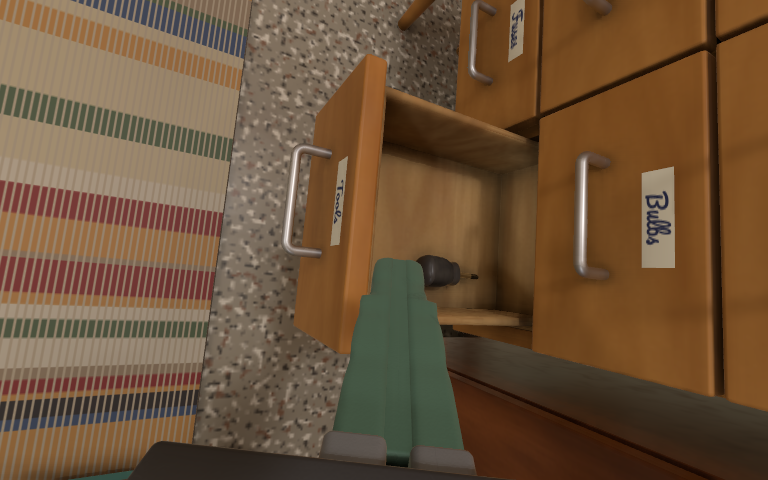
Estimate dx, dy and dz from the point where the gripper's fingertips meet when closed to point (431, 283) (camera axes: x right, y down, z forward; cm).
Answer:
(4.4, 2.9, 20.9)

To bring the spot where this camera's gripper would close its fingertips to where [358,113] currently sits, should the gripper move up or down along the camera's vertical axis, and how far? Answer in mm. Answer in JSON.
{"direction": "up", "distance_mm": 113}

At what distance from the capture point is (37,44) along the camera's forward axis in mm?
509

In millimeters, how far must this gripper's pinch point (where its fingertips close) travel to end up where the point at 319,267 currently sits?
153

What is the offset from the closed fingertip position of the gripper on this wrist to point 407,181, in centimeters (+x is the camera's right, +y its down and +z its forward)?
(2.1, -8.3, 23.8)

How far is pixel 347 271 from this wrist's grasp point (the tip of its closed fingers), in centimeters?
9.2

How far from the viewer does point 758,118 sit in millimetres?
210

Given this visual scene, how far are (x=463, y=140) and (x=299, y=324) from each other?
0.251 metres

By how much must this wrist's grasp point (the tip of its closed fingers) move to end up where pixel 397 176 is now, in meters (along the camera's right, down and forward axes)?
(0.009, -0.088, 0.232)

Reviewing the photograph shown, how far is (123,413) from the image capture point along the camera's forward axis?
0.530 meters

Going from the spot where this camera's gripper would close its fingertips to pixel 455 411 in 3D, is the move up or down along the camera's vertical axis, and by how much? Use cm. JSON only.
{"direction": "down", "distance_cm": 2.3}

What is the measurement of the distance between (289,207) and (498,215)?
28.7 centimetres

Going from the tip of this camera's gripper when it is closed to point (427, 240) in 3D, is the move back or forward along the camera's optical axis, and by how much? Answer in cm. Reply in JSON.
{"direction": "forward", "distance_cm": 24.6}

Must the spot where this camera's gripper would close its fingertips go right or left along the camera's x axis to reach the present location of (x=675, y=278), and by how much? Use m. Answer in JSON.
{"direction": "right", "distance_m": 0.188}

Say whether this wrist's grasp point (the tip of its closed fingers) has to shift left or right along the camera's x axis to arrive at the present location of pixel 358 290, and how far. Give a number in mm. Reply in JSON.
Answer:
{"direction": "left", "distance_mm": 25}

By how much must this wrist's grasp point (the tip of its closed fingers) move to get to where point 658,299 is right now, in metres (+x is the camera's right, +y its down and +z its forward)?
(0.182, 0.024, 0.076)

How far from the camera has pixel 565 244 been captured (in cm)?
31.0

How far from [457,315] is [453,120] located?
0.180m

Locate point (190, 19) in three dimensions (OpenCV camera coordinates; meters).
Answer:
(-0.329, -0.375, 0.605)

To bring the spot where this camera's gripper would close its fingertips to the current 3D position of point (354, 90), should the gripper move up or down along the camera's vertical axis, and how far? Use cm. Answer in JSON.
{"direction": "up", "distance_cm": 13.6}
